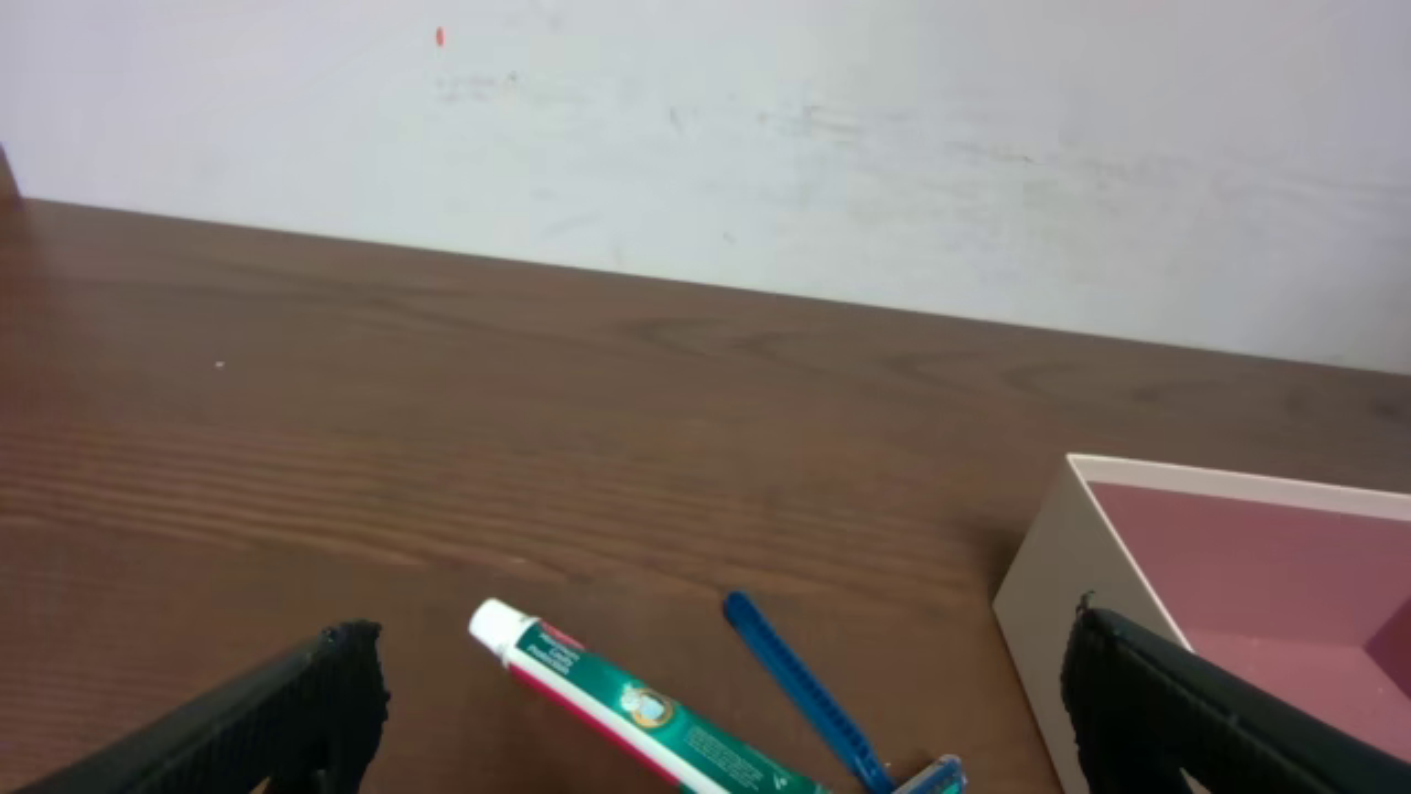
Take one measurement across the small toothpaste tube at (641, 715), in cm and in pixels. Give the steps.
True size: about 2.0 cm
Edge pixels: (624, 745), (655, 692)
Size in pixels = sqrt((655 - 624)^2 + (745 - 692)^2) = 61 px
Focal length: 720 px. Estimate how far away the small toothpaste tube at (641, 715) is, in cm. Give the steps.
Depth = focal length * true size / size in pixels = 720 * 2.0 / 61 = 23.6 cm
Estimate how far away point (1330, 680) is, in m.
0.33
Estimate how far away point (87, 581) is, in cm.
28.6
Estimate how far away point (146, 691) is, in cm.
25.1
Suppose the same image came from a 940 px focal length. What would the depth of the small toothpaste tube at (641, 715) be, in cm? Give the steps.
Depth = focal length * true size / size in pixels = 940 * 2.0 / 61 = 30.8 cm
